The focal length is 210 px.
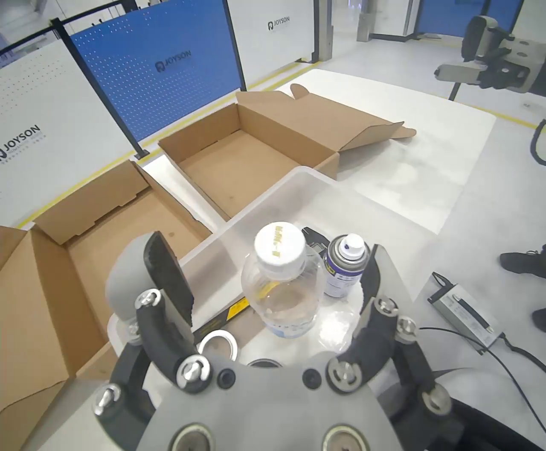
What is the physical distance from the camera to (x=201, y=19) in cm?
182.2

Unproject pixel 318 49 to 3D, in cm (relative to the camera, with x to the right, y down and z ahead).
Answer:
(72.1, -273.4, 286.9)

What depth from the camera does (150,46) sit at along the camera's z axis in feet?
5.529

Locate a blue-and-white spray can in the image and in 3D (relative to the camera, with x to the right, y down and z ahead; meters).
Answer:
(345, 265), at (0.072, 0.029, 0.192)

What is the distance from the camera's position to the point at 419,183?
1.216 ft

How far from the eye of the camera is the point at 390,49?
2892 millimetres

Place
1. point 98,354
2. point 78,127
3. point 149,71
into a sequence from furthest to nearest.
point 149,71, point 78,127, point 98,354

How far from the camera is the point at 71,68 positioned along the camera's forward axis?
1.412m

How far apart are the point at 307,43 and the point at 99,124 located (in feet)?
9.570

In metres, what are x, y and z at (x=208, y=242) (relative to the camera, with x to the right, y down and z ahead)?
(-0.069, 0.009, 0.233)

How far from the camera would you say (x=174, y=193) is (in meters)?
0.436

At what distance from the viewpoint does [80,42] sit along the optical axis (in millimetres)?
1361

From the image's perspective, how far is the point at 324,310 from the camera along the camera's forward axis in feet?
0.880

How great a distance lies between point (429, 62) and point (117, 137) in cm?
393.1

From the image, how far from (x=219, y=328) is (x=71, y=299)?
232 millimetres

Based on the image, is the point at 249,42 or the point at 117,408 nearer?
the point at 117,408

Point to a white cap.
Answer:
(279,273)

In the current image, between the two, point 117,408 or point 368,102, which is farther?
point 368,102

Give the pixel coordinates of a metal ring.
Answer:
[218, 344]

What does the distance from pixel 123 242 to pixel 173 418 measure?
1.333 feet
